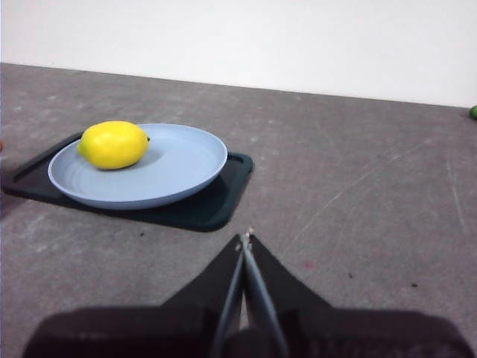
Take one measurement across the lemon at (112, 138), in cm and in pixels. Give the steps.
Actual size ≈ 5.7 cm
Opposite edges: (112, 121), (112, 168)
Size in pixels = 168 − 121 = 47 px
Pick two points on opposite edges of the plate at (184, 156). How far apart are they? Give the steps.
Actual size ≈ 18.8 cm
Opposite edges: (58, 188), (224, 146)
Size in pixels = √((224 − 58)² + (188 − 146)²) = 171 px
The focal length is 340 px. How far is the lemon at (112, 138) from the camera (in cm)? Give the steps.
Distance = focal length × actual size / size in pixels = 340 × 5.7 / 47 = 41.2 cm
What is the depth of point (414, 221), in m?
0.36
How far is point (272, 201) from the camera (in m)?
0.39
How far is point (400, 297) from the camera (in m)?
0.28
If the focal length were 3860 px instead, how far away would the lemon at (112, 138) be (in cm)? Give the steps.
Distance = focal length × actual size / size in pixels = 3860 × 5.7 / 47 = 468.1 cm
